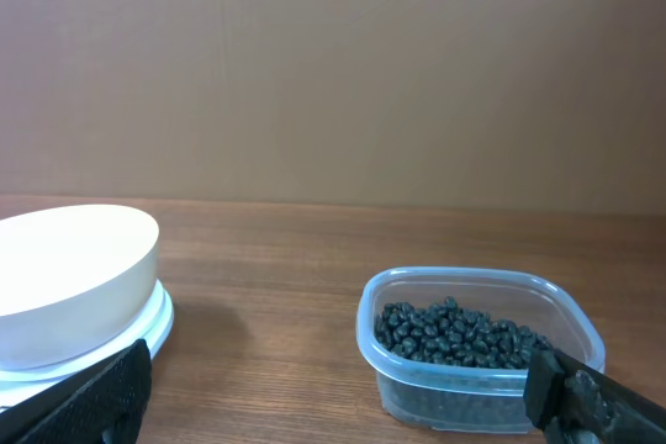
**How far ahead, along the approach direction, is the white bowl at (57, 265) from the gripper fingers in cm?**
Approximately 24.1 centimetres

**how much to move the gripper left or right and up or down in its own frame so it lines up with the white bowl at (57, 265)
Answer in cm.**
26.6 centimetres to the left, then 11.7 centimetres down

